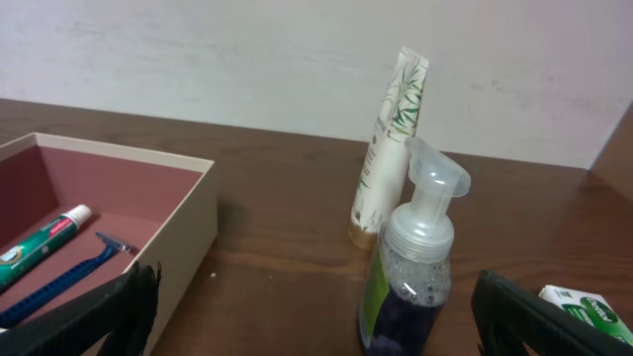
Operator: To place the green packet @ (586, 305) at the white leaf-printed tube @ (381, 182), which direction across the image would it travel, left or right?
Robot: left
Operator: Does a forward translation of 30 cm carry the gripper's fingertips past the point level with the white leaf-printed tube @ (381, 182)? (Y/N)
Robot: Y
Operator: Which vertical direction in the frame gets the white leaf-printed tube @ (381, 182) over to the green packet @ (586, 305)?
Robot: down
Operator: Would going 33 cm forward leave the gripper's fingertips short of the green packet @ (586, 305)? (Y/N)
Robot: N
